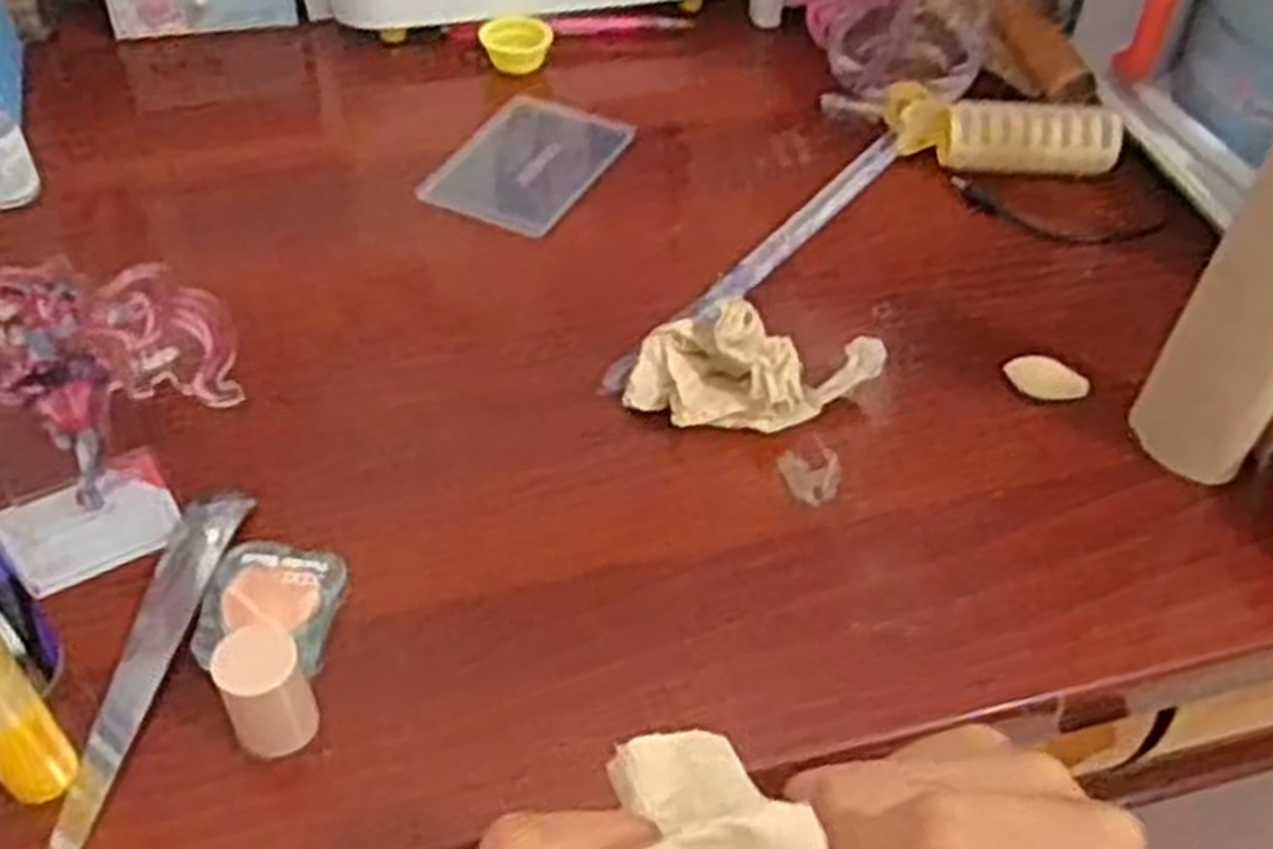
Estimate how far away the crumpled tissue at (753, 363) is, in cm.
47.3
